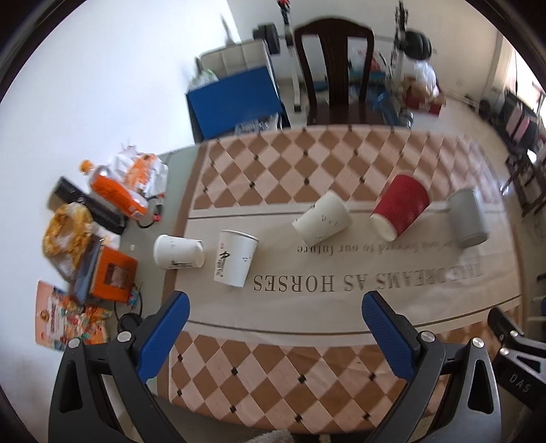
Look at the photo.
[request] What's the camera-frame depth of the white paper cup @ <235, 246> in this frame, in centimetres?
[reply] ~35.2 cm
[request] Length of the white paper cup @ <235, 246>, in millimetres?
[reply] ~92 mm
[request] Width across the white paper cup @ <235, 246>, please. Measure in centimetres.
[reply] ~6.1 cm
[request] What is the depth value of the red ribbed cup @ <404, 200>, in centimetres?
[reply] ~31.3 cm
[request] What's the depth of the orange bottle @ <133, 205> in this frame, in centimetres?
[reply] ~46.9 cm
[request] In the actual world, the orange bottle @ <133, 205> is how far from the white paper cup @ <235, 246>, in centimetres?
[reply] ~34.7 cm
